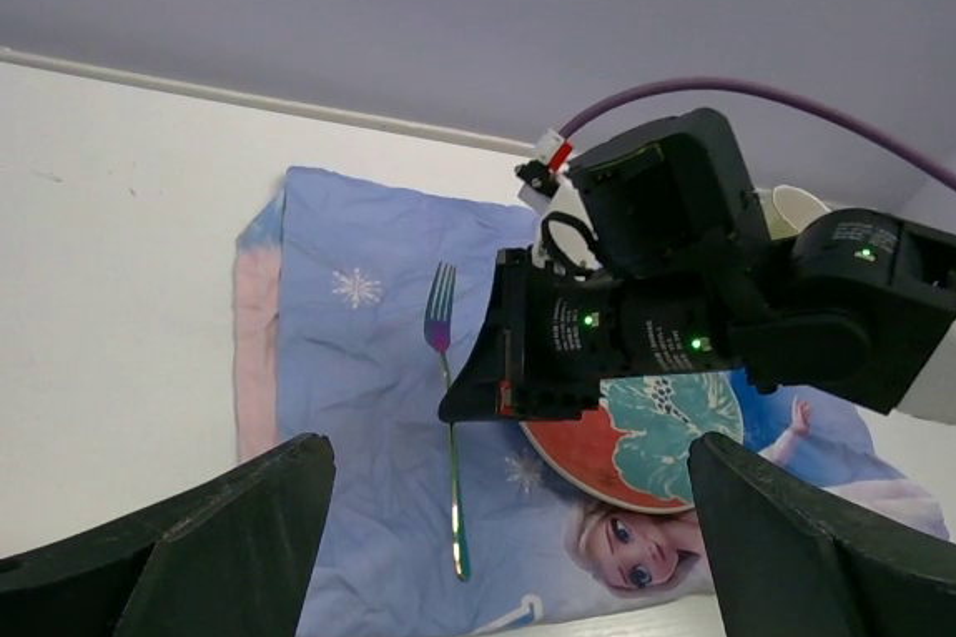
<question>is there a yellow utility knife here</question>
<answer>no</answer>
<question>Is a fork visible?</question>
<answer>yes</answer>
